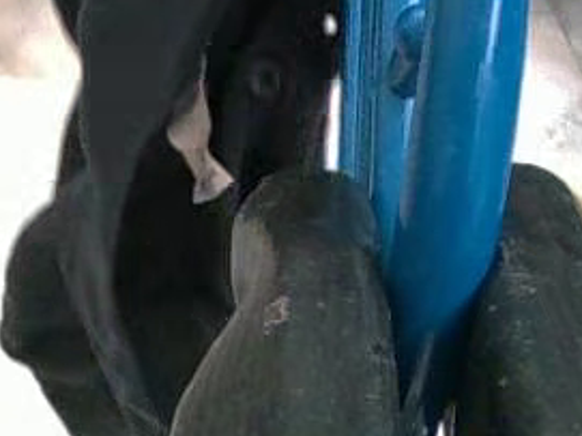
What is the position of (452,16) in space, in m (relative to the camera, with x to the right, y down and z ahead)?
(0.012, -0.015, 0.063)

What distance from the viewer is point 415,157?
0.222 feet

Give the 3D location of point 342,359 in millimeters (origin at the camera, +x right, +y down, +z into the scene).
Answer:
(4, 10, 65)

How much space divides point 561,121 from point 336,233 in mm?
1164

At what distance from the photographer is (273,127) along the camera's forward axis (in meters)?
0.193

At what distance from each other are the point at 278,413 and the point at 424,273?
0.017 metres

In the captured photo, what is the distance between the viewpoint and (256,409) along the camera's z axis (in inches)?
2.45

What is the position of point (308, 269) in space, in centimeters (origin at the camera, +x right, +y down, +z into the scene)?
(0.2, 0.4, 7.2)

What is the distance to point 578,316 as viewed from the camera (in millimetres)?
67

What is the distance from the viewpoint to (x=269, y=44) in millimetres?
183

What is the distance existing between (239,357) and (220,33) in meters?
0.122

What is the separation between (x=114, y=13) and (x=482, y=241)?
0.126m

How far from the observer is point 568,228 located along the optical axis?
7.5 cm

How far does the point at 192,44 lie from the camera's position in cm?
17.4

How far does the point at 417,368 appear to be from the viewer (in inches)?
2.91

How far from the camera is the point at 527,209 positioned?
3.02 inches
